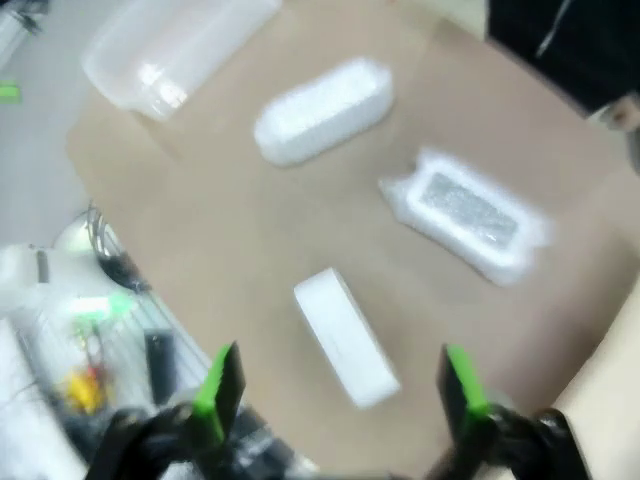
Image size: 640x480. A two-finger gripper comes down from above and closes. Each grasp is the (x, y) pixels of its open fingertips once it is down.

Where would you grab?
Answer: [[321, 351], [378, 320]]

